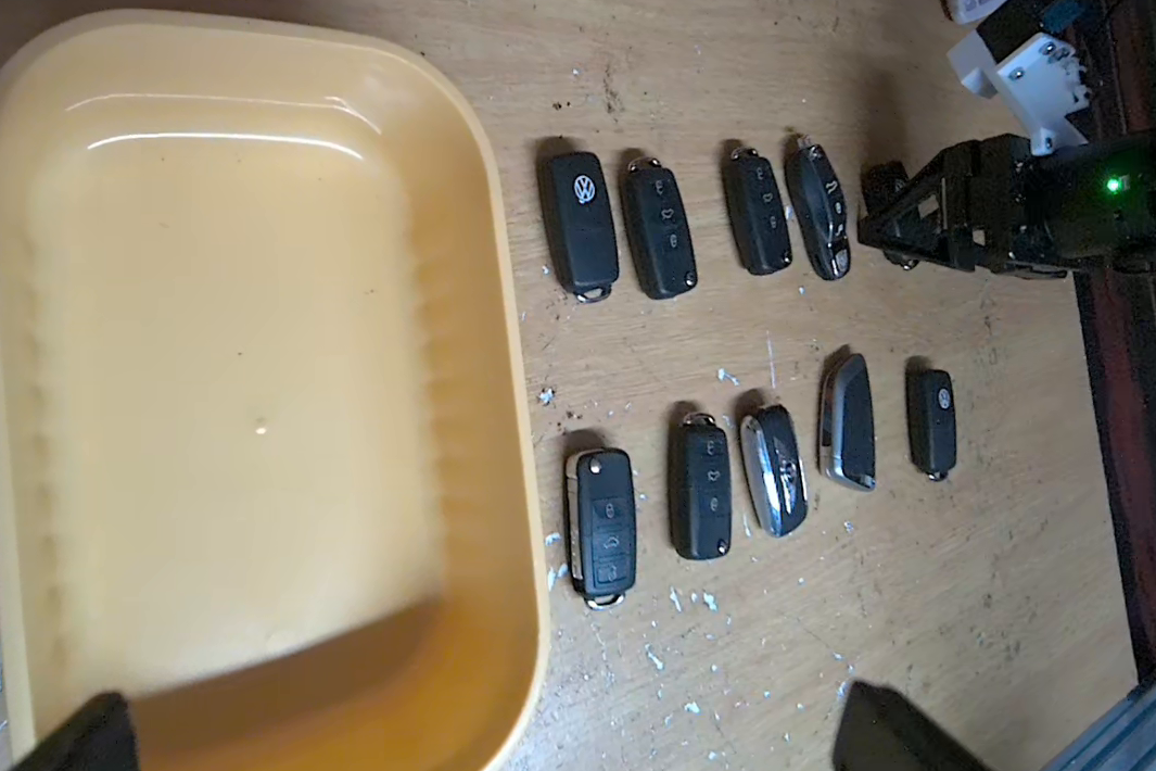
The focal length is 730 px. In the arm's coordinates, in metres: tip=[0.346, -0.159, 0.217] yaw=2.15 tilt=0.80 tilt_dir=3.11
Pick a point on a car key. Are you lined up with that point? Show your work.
Car key: at (595, 472)
Going straight down, the gripper lands at: (193, 539)
Error right in the image ≈ 0.178 m
Error up in the image ≈ 0.020 m
Image right, in the arm's axes = (cos(yaw), sin(yaw)) = (cos(2.15), sin(2.15)) = (-0.547, 0.837)
Image up, in the arm's axes = (-sin(yaw), cos(yaw)) = (-0.837, -0.547)
Move = error right * image right + error up * image up = 0.178 * (-0.547, 0.837) + 0.020 * (-0.837, -0.547) = (-0.114, 0.138) m
New position = tip + move = (0.346, -0.159) + (-0.114, 0.138) = (0.232, -0.021) m
Length of the move = sqrt((-0.114)^2 + 0.138^2) = 0.179 m
Lined up (within 0.02 m)? 0.179 >= 0.02, so no
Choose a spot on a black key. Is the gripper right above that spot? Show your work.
Black key: at (747, 174)
Going straight down, the gripper lands at: (193, 539)
Error right in the image ≈ 0.291 m
Error up in the image ≈ 0.176 m
Image right, in the arm's axes = (cos(yaw), sin(yaw)) = (cos(2.15), sin(2.15)) = (-0.547, 0.837)
Image up, in the arm's axes = (-sin(yaw), cos(yaw)) = (-0.837, -0.547)
Move = error right * image right + error up * image up = 0.291 * (-0.547, 0.837) + 0.176 * (-0.837, -0.547) = (-0.306, 0.147) m
New position = tip + move = (0.346, -0.159) + (-0.306, 0.147) = (0.040, -0.012) m
Length of the move = sqrt((-0.306)^2 + 0.147^2) = 0.339 m
Lined up (within 0.02 m)? 0.339 >= 0.02, so no
